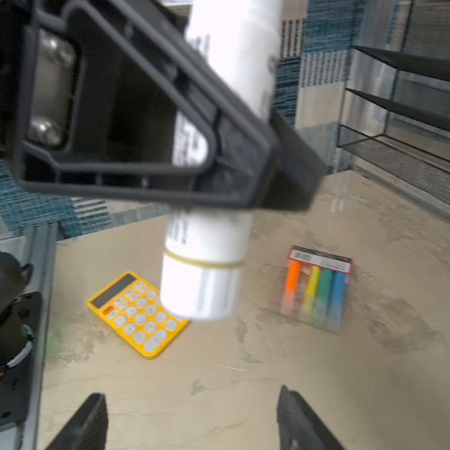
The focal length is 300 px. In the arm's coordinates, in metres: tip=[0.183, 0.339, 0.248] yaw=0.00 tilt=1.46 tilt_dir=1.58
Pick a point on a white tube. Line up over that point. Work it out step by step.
White tube: at (205, 264)
Spot straight below the gripper: below the picture
Gap right in the picture ≈ 0.007 m
Gap up in the picture ≈ 0.013 m
Picture right, in the arm's axes = (cos(yaw), sin(yaw)) = (cos(0.00), sin(0.00)) = (1.000, 0.000)
Picture up, in the arm's axes = (-sin(yaw), cos(yaw)) = (0.000, 1.000)
Move = gap right × picture right + gap up × picture up = 0.007 × (1.000, 0.000) + 0.013 × (0.000, 1.000) = (0.007, 0.013) m
New position = tip + move = (0.183, 0.339) + (0.007, 0.013) = (0.190, 0.352) m
Distance to move = √(0.007² + 0.013²) = 0.015 m
Lined up before the move (within 0.02 m)? 0.015 < 0.02, so yes
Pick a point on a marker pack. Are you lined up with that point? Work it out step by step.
Marker pack: at (317, 287)
Spot straight below the gripper: below the picture
Gap right in the picture ≈ 0.167 m
Gap up in the picture ≈ 0.273 m
Picture right, in the arm's axes = (cos(yaw), sin(yaw)) = (cos(0.00), sin(0.00)) = (1.000, 0.000)
Picture up, in the arm's axes = (-sin(yaw), cos(yaw)) = (0.000, 1.000)
Move = gap right × picture right + gap up × picture up = 0.167 × (1.000, 0.000) + 0.273 × (0.000, 1.000) = (0.167, 0.273) m
New position = tip + move = (0.183, 0.339) + (0.167, 0.273) = (0.350, 0.612) m
Distance to move = √(0.167² + 0.273²) = 0.320 m
Lined up (within 0.02 m)? 0.320 ≥ 0.02, so no
